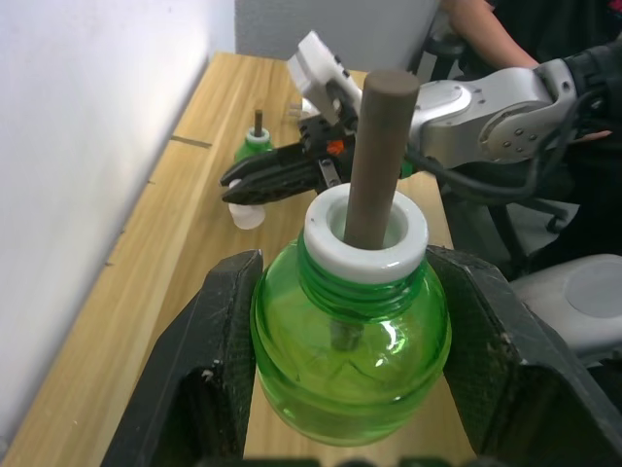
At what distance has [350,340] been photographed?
70mm

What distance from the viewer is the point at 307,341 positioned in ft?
0.234

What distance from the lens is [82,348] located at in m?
0.245

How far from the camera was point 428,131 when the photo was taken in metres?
0.270

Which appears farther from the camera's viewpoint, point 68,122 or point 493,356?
point 68,122

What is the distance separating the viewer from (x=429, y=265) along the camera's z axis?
8.4 cm

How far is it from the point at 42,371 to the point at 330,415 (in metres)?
0.248

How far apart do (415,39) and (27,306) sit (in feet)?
2.781

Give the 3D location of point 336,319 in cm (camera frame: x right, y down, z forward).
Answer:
(0.4, 1.6, 7.0)

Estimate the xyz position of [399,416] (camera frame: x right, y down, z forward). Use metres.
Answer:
(0.017, 0.037, 0.076)

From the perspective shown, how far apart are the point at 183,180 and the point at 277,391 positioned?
0.318 meters

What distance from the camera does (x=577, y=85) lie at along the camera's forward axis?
25.0cm

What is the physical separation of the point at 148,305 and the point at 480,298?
250 mm

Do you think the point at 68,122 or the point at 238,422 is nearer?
the point at 238,422

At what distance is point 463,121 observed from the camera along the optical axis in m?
0.264

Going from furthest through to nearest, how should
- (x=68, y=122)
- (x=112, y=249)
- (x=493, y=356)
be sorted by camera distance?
(x=112, y=249), (x=68, y=122), (x=493, y=356)

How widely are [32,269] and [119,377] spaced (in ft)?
0.271

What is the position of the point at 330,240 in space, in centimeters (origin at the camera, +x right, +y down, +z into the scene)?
(0.3, 0.1, 6.7)

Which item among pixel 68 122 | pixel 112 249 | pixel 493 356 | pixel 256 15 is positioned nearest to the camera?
pixel 493 356

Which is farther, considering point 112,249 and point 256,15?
point 256,15

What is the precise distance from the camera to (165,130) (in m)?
0.404

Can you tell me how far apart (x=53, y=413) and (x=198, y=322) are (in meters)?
0.218

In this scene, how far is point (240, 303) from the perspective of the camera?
0.074 m
